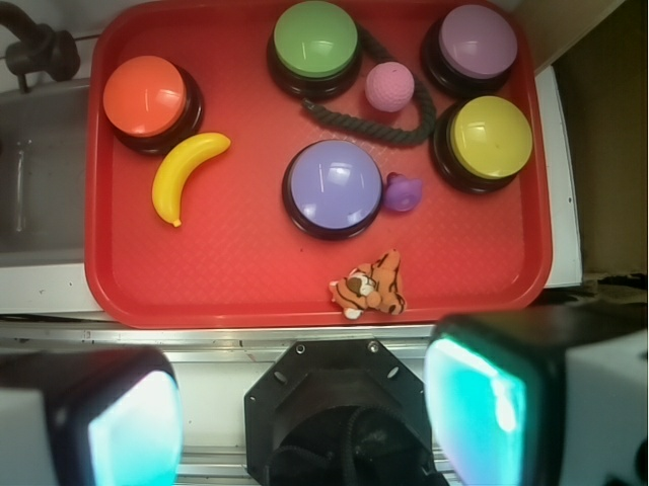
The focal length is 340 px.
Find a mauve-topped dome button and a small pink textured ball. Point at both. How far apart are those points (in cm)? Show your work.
Mauve-topped dome button: at (477, 44), depth ≈ 27.2 cm
Small pink textured ball: at (388, 84), depth ≈ 26.5 cm
Offset across the image ≈ 9.1 cm
Depth offset = 27.2 - 26.5 = 0.7 cm
Straight-line distance = √(offset across the image² + depth offset²) = √(9.1² + 0.7²) = 9.1 cm
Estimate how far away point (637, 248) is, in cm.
26.0
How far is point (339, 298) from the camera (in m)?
0.277
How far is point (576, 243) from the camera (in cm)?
30.7
